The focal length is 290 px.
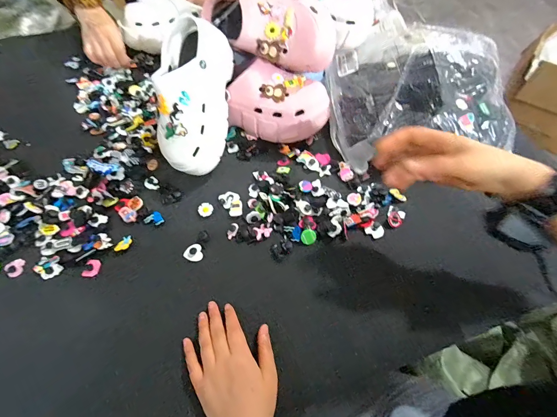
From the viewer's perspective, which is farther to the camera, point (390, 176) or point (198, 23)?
point (198, 23)

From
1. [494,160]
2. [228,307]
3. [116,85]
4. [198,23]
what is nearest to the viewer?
[494,160]

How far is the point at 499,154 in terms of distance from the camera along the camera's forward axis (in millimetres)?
327

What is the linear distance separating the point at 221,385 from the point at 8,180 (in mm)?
518

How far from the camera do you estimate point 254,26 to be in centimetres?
48.2

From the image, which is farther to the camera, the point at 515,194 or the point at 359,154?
the point at 359,154

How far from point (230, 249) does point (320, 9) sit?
1.352 feet

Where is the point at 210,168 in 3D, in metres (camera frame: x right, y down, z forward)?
(-0.118, -0.068, 0.506)

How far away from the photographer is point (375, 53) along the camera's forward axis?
545 millimetres

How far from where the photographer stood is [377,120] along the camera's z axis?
483 millimetres

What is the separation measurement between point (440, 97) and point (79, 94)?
0.721 meters

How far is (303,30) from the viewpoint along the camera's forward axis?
0.471 metres

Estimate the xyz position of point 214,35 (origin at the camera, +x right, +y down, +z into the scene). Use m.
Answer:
(-0.106, -0.286, 0.484)

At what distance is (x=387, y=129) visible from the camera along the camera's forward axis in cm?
48.1

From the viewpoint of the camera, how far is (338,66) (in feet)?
1.885

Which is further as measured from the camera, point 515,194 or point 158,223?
point 158,223

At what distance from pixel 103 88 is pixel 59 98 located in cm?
9.7

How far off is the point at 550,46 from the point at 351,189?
1.705m

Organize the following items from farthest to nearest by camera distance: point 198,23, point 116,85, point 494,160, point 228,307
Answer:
point 116,85
point 198,23
point 228,307
point 494,160

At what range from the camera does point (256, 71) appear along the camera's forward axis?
0.511 m

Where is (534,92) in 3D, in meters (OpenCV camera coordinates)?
(1.262, -0.573, 1.445)

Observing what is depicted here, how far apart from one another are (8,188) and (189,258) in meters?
0.358

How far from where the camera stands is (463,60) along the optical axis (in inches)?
19.20
